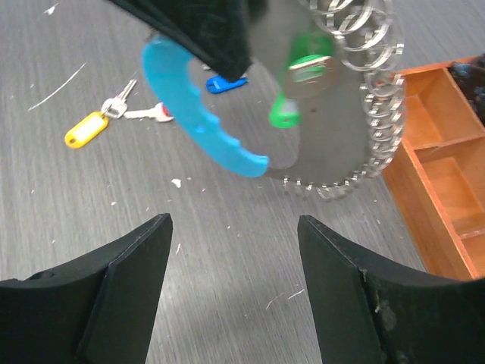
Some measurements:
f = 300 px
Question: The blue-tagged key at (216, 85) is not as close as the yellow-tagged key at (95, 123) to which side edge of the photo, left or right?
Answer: left

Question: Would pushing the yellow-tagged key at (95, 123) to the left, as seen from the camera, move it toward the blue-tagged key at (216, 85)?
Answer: no

